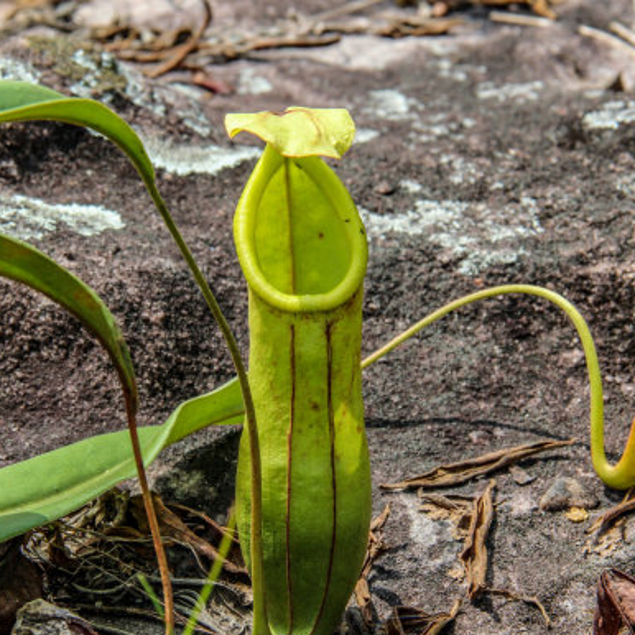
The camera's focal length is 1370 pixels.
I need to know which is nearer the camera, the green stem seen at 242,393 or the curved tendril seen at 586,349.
The green stem
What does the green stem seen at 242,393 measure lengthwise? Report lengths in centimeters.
Around 11.2 cm
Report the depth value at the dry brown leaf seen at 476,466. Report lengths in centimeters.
Around 44.3 cm
